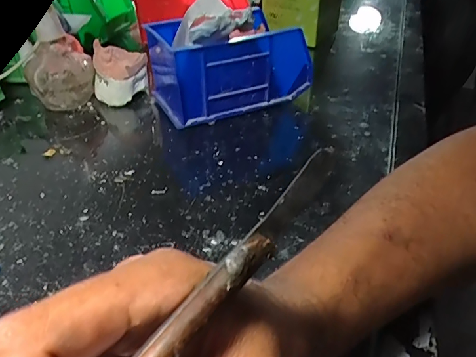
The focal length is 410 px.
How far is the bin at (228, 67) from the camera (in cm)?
47.9
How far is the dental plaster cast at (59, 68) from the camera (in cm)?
48.3
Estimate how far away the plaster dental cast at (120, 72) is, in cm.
50.4
